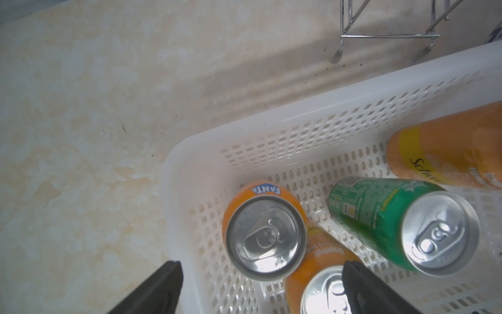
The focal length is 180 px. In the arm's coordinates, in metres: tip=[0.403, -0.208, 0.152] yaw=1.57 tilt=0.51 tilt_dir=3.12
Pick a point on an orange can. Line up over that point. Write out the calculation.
Orange can: pixel (263, 232)
Going straight down, the gripper lands at: (256, 248)
Error right in the picture: about 0.005 m
Error up in the picture: about 0.010 m
Picture right, in the arm's axes = (cos(yaw), sin(yaw)) = (cos(1.57), sin(1.57)) = (0.001, 1.000)
Picture up, in the arm's axes = (-sin(yaw), cos(yaw)) = (-1.000, 0.001)
Move = error right * picture right + error up * picture up = 0.005 * (0.001, 1.000) + 0.010 * (-1.000, 0.001) = (-0.010, 0.005) m
Goal = tip + move = (0.403, -0.208) + (-0.010, 0.005) = (0.393, -0.203) m
Distance to move = sqrt((-0.010)^2 + 0.005^2) = 0.011 m
Lined up to begin with (within 0.02 m)? 0.011 < 0.02, so yes
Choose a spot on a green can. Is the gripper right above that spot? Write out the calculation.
Green can: pixel (412, 220)
Going straight down, the gripper lands at: (256, 248)
Error right in the picture: about 0.105 m
Error up in the picture: about 0.016 m
Picture right, in the arm's axes = (cos(yaw), sin(yaw)) = (cos(1.57), sin(1.57)) = (0.001, 1.000)
Picture up, in the arm's axes = (-sin(yaw), cos(yaw)) = (-1.000, 0.001)
Move = error right * picture right + error up * picture up = 0.105 * (0.001, 1.000) + 0.016 * (-1.000, 0.001) = (-0.016, 0.105) m
Goal = tip + move = (0.403, -0.208) + (-0.016, 0.105) = (0.387, -0.103) m
Distance to move = sqrt((-0.016)^2 + 0.105^2) = 0.106 m
Lined up (within 0.02 m)? 0.106 >= 0.02, so no
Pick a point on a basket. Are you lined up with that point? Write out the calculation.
Basket: pixel (316, 141)
Going straight down, the gripper lands at: (256, 248)
Error right in the picture: about 0.065 m
Error up in the picture: about 0.077 m
Picture right, in the arm's axes = (cos(yaw), sin(yaw)) = (cos(1.57), sin(1.57)) = (0.001, 1.000)
Picture up, in the arm's axes = (-sin(yaw), cos(yaw)) = (-1.000, 0.001)
Move = error right * picture right + error up * picture up = 0.065 * (0.001, 1.000) + 0.077 * (-1.000, 0.001) = (-0.077, 0.065) m
Goal = tip + move = (0.403, -0.208) + (-0.077, 0.065) = (0.326, -0.143) m
Distance to move = sqrt((-0.077)^2 + 0.065^2) = 0.101 m
Lined up (within 0.02 m)? 0.101 >= 0.02, so no
